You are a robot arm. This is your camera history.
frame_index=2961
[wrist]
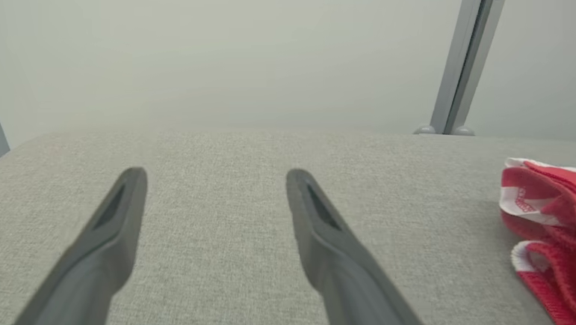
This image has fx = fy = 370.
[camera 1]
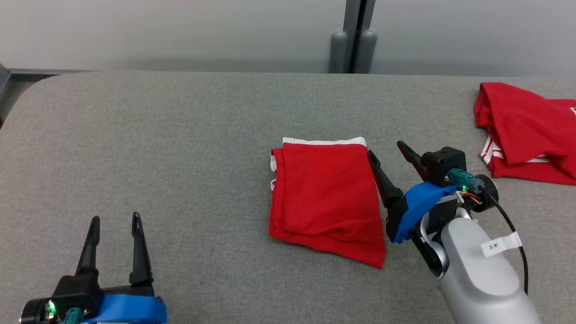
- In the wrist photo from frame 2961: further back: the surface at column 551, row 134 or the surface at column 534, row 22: the surface at column 551, row 134
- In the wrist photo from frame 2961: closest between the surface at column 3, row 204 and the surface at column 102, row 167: the surface at column 3, row 204
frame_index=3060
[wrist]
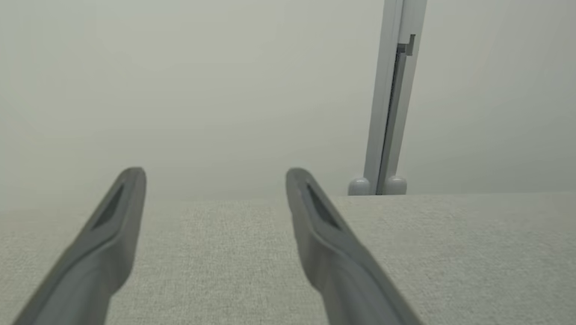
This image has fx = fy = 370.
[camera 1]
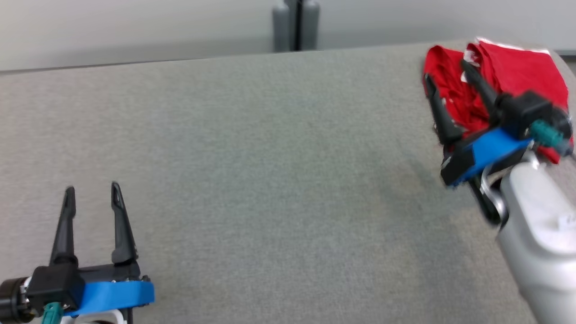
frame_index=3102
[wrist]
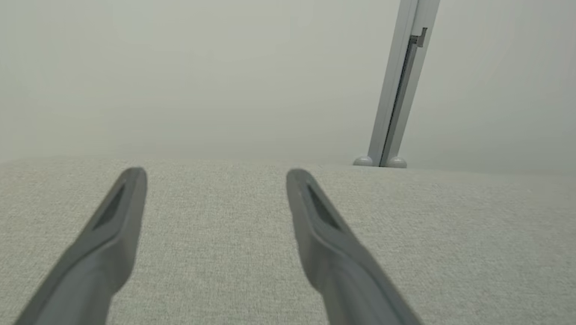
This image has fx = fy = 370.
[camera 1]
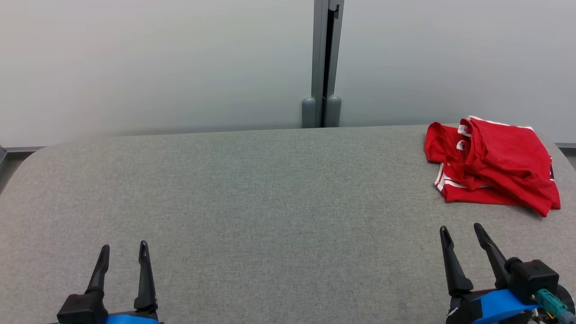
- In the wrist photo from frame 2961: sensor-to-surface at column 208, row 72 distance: 27.8 inches
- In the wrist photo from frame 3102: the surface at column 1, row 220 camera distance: 12.8 inches
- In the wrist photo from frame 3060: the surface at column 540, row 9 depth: 25.5 inches
